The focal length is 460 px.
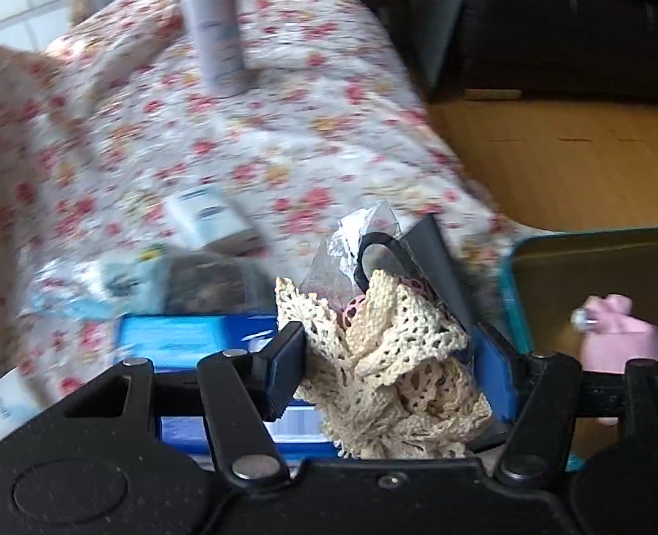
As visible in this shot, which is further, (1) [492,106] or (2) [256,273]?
(1) [492,106]

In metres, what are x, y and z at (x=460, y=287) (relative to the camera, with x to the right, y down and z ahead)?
(0.081, 0.013, 0.277)

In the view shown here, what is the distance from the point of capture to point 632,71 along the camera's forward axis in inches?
35.28

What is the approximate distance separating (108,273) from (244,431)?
0.822ft

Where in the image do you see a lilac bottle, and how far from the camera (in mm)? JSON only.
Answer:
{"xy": [211, 16], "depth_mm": 417}

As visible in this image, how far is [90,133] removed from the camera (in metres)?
0.492

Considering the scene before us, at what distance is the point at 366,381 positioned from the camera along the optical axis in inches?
4.74

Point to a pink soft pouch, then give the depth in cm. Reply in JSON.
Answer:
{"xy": [622, 335], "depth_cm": 26.6}

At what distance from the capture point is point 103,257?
0.386m

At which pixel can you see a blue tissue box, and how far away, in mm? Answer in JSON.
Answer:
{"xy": [193, 341], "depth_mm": 271}

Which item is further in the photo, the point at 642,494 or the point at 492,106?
the point at 492,106

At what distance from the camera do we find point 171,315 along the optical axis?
287 millimetres

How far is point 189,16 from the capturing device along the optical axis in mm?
420

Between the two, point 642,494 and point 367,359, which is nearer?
point 642,494

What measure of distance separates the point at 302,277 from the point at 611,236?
10.69 inches

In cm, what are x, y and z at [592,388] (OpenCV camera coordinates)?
(5.2, 2.6, 8.0)

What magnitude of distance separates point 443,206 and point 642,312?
204 millimetres

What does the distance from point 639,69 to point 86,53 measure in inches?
47.67

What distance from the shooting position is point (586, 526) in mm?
44

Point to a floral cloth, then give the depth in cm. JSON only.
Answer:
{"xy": [297, 121], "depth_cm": 46.4}

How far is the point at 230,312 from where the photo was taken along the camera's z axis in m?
0.300
